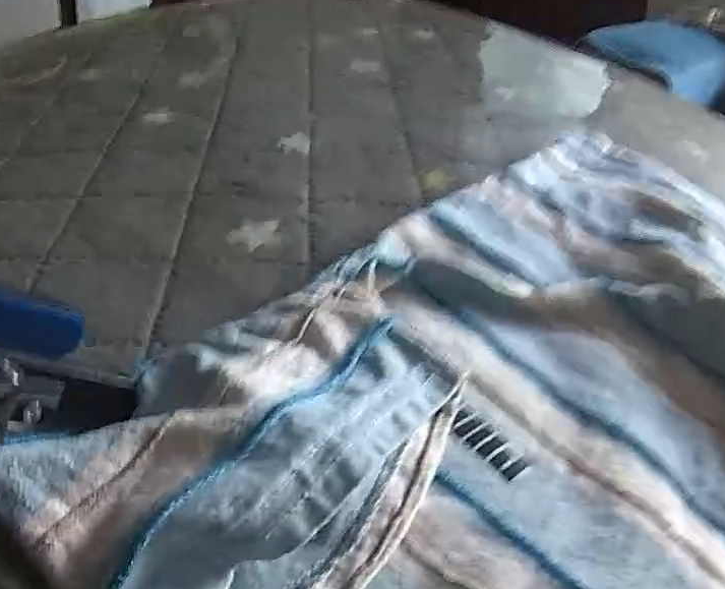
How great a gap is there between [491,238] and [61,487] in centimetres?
21.4

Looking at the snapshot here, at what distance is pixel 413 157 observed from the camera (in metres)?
0.404

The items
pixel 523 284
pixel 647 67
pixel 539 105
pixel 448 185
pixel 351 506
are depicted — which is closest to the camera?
pixel 351 506

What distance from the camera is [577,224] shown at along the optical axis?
1.149 feet

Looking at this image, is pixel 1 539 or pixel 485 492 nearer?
pixel 1 539

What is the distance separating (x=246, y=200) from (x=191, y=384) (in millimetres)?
152

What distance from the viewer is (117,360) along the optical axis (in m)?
0.246

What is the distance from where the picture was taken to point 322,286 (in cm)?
26.7

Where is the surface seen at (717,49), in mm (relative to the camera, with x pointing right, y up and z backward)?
(755, 526, -1393)

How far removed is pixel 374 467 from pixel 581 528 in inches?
2.51

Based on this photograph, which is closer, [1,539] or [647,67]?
[1,539]

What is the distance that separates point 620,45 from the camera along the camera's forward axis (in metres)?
1.248

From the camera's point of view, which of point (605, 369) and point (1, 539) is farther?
point (605, 369)

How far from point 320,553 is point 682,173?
37.3cm

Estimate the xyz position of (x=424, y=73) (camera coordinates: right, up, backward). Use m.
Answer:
(0.050, 0.159, -0.530)

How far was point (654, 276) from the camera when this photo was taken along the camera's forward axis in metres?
0.311

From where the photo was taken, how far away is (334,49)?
1.846 ft

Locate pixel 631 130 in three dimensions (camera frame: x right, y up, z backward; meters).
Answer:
(0.190, 0.117, -0.494)

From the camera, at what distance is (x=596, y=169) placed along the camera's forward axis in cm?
40.0

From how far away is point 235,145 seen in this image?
398mm

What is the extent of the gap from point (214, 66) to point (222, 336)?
329 millimetres

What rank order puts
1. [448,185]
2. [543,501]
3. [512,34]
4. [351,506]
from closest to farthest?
[351,506], [543,501], [448,185], [512,34]

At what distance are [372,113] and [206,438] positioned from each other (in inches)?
12.12
